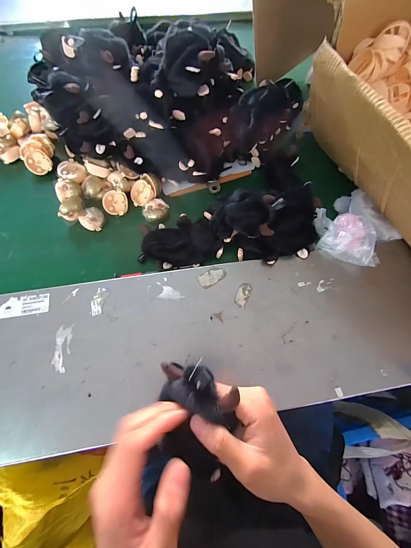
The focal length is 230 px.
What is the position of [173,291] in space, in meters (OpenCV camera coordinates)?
(-0.054, 0.030, 0.397)

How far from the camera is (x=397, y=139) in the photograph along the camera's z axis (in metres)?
0.318

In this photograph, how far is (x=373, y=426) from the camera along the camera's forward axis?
492mm

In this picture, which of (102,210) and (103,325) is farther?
(102,210)

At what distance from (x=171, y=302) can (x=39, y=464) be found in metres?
0.377

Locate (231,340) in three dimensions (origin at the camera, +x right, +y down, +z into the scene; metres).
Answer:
(0.041, 0.106, 0.371)

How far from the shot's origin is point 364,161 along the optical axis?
401mm

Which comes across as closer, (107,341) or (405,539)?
(107,341)

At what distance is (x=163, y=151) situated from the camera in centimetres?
46.8

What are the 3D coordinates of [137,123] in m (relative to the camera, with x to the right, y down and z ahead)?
(-0.125, -0.278, 0.432)

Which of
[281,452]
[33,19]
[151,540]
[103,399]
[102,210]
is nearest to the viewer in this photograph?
[151,540]

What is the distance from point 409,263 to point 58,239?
660mm

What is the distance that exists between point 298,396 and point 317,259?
0.234 meters

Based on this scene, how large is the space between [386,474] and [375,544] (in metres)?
0.376

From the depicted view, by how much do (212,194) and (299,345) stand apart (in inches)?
13.53

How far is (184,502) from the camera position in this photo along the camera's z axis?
18.0 centimetres

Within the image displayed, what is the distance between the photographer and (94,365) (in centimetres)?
35.1

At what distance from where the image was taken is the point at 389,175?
36.3cm

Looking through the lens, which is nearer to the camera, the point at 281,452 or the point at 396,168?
the point at 281,452

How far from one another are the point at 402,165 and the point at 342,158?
17.2cm

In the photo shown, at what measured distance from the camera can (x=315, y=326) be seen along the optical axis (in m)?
0.383

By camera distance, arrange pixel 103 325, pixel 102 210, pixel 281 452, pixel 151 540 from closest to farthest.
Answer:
pixel 151 540, pixel 281 452, pixel 103 325, pixel 102 210

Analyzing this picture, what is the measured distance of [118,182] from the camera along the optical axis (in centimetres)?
46.4
